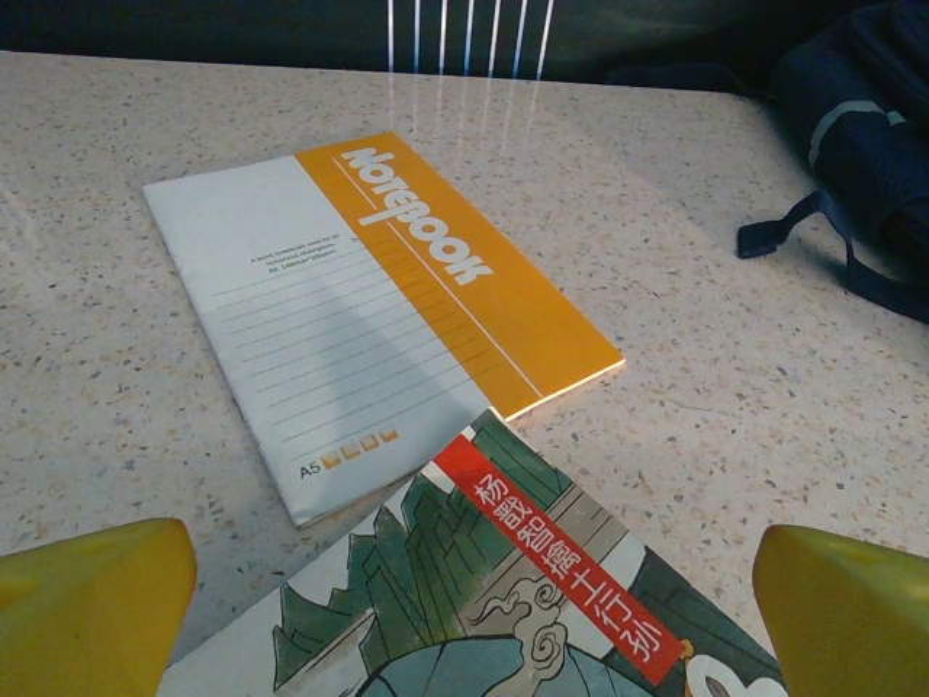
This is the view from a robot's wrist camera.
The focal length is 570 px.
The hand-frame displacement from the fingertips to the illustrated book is 1.8 cm right, 5.5 cm down and 4.2 cm forward.
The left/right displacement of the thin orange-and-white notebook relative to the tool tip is 3.9 cm left.
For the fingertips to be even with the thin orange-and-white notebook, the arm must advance 14.3 cm.
